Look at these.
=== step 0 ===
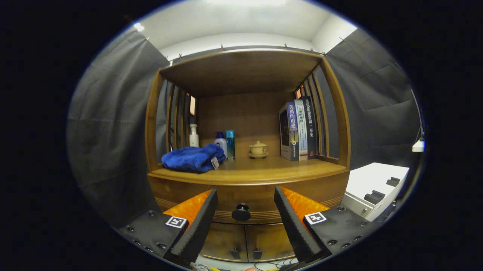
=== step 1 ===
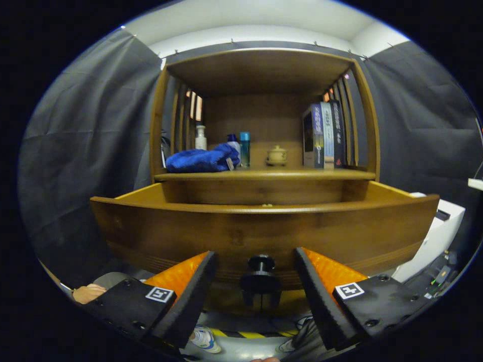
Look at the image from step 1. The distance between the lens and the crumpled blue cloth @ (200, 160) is 408 millimeters.
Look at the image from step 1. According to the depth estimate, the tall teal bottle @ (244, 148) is 637 millimeters from the camera.
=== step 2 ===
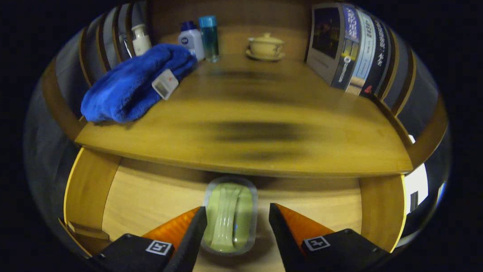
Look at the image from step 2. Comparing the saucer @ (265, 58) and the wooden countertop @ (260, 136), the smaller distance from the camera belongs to the wooden countertop.
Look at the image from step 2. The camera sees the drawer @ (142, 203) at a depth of 190 millimeters.
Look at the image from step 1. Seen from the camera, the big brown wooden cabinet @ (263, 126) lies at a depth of 700 millimeters.
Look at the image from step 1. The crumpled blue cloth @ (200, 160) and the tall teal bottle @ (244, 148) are 270 millimeters apart.
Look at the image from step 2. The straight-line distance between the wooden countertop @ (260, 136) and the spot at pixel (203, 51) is 300 millimeters.
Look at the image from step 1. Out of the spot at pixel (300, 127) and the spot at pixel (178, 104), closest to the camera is the spot at pixel (178, 104).
